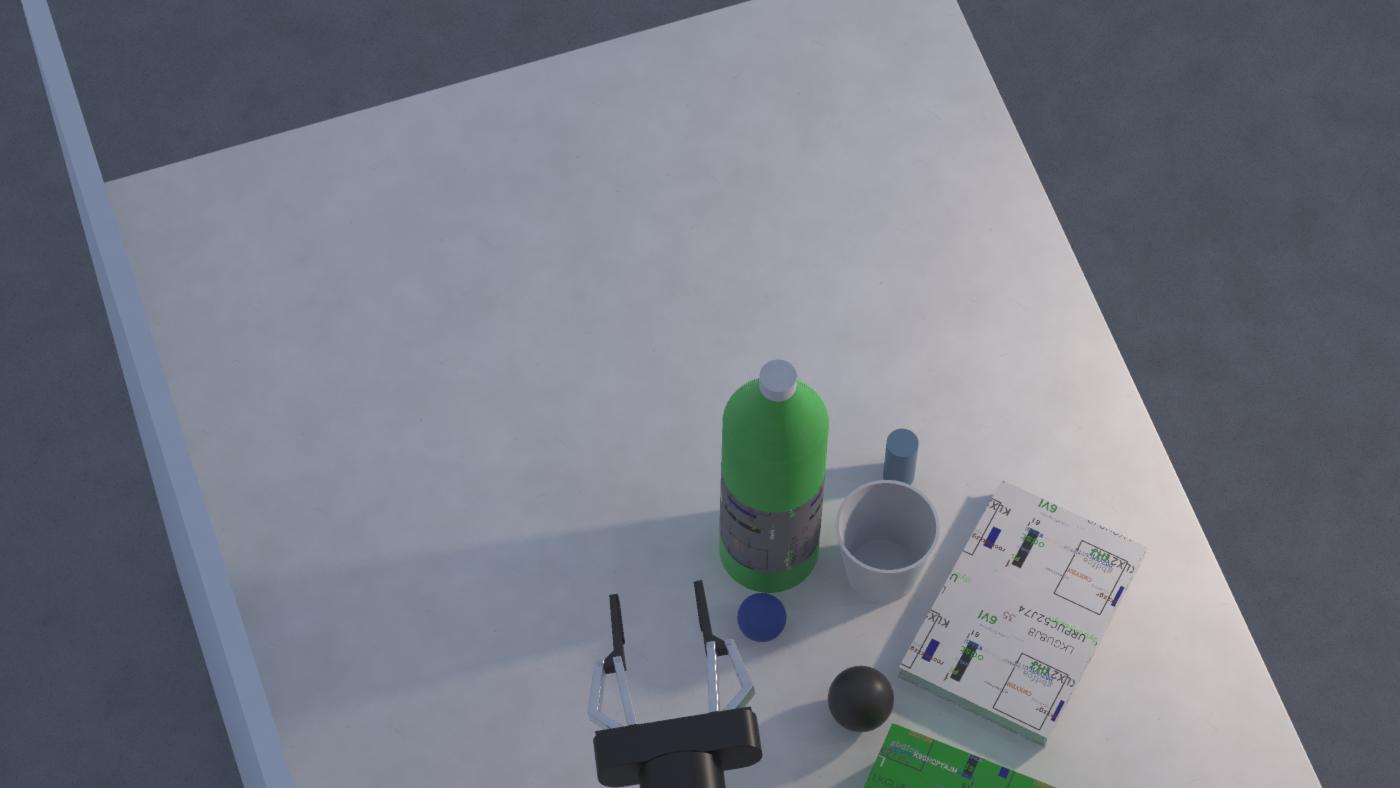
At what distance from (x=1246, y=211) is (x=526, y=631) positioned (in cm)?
149.4

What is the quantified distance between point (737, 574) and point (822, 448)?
22.1cm

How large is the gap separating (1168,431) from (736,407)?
4.334 feet

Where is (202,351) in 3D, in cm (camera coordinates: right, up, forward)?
(-45.1, 3.9, 323.6)

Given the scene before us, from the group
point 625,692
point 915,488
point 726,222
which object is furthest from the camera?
point 726,222

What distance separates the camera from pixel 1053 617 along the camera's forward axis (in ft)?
10.141

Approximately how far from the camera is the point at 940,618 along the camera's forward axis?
309.0cm

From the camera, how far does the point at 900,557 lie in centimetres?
313.6

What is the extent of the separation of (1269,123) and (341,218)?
4.828ft

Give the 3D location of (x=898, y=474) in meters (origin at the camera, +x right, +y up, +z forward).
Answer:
(0.175, -0.071, 3.148)

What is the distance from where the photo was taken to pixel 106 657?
3.990 metres

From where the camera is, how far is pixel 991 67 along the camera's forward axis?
4.384 meters

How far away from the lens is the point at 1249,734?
3061 mm

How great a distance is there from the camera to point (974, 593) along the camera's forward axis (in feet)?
10.176

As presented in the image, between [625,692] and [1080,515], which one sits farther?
[1080,515]

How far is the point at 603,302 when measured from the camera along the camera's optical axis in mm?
3264

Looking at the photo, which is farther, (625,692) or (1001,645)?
(1001,645)
